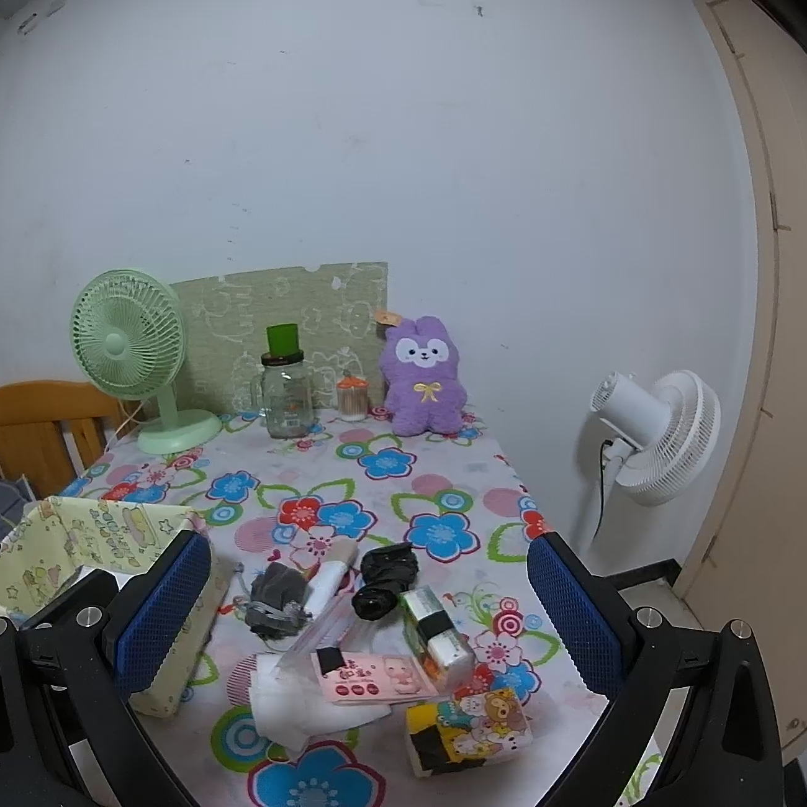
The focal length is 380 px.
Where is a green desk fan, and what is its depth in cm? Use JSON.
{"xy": [128, 329], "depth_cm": 47.4}
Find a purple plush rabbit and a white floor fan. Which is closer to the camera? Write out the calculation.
Purple plush rabbit: pixel (418, 362), depth ≈ 62.6 cm
White floor fan: pixel (666, 429), depth ≈ 56.0 cm
Compare the depths: 56.0 < 62.6
Answer: white floor fan
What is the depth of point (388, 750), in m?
0.183
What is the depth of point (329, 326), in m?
0.710
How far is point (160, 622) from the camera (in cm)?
7.3
